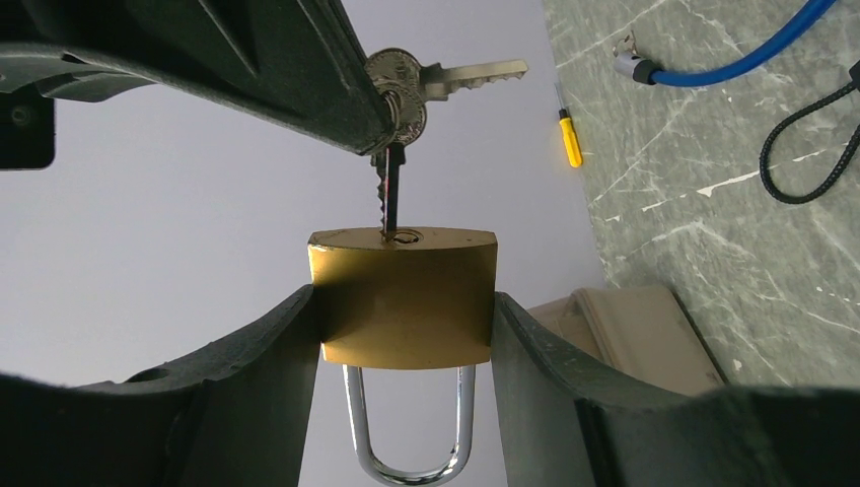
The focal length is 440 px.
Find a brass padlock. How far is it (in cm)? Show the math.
Position in the image: (404, 289)
Edges: (313, 298), (493, 298)
Span in pixels = 493 - 313 = 180 px
Real span ≈ 5.5 cm
Distance from the camera = focal length · real span / span in pixels = 440 · 5.5 / 180 = 13.4 cm
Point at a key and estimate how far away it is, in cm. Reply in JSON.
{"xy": [440, 80], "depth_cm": 12.6}
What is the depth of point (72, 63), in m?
0.121
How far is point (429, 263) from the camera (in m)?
0.125
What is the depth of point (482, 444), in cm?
69.0
